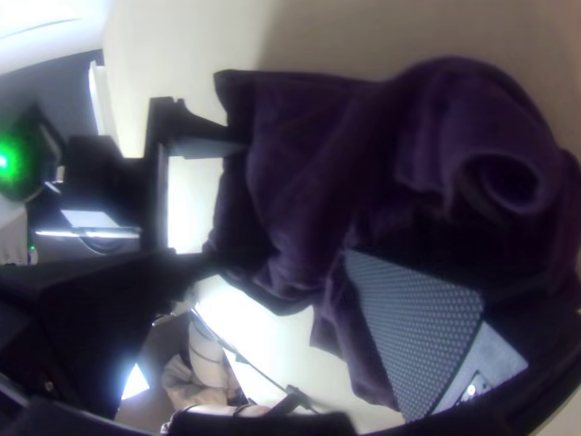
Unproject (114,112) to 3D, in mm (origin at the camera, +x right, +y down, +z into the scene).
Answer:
(-445, -260, 565)

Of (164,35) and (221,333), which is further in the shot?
(221,333)

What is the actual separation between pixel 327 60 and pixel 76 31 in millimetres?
1339

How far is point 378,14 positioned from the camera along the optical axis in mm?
117

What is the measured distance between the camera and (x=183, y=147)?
0.617ft

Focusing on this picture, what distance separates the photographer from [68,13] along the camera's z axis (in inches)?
21.73

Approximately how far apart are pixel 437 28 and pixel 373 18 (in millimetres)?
39

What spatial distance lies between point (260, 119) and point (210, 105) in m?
0.131

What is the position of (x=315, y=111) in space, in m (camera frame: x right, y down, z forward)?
(0.014, -0.056, 0.139)

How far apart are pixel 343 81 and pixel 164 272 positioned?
0.131 m

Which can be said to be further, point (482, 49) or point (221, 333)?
point (221, 333)

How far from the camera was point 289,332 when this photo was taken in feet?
1.084

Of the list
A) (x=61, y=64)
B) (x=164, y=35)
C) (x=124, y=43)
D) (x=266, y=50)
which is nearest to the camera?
(x=266, y=50)

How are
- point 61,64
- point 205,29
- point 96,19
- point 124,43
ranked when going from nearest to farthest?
1. point 205,29
2. point 124,43
3. point 96,19
4. point 61,64

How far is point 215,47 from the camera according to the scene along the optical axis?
8.51 inches

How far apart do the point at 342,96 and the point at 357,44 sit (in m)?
0.039

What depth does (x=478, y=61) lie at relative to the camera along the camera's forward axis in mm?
94

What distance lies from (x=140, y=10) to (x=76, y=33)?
39.73 inches

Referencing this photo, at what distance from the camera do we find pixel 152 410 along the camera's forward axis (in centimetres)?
180.9

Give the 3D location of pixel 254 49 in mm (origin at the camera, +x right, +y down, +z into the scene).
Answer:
(-26, -132, 188)

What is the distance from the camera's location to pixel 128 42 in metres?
0.362

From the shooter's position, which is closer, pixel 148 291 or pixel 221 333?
pixel 148 291

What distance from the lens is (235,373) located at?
64.4 centimetres
